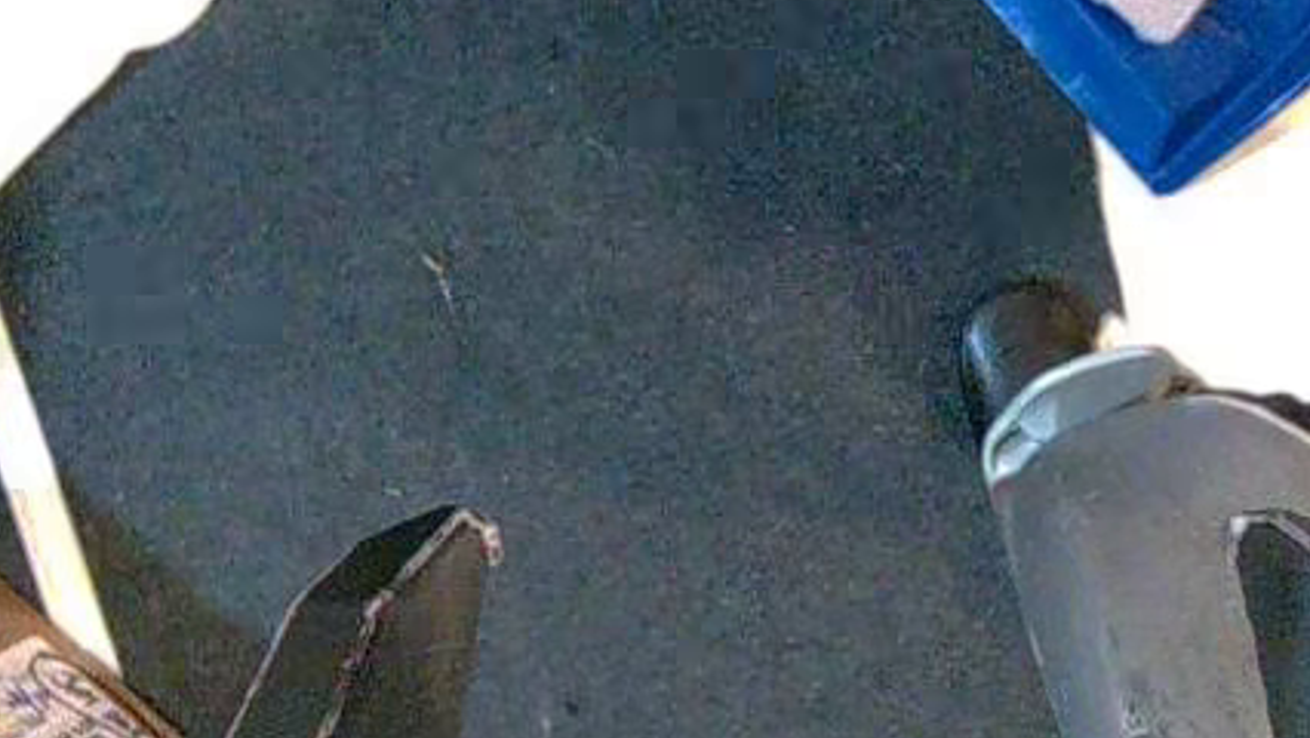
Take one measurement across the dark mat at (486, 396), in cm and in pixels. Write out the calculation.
Real size ≈ 51.6 cm
Edges: (45, 406), (949, 387)
Size in pixels = √((949 - 45)² + (406 - 387)²) = 904 px
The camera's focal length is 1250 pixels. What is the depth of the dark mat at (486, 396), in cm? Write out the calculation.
Distance from the camera = focal length × real size / size in pixels = 1250 × 51.6 / 904 = 71.3 cm
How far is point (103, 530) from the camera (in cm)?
73.1
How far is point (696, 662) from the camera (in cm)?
68.3
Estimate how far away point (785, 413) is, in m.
0.650
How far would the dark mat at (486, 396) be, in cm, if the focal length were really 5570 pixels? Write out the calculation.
Distance from the camera = focal length × real size / size in pixels = 5570 × 51.6 / 904 = 317.9 cm
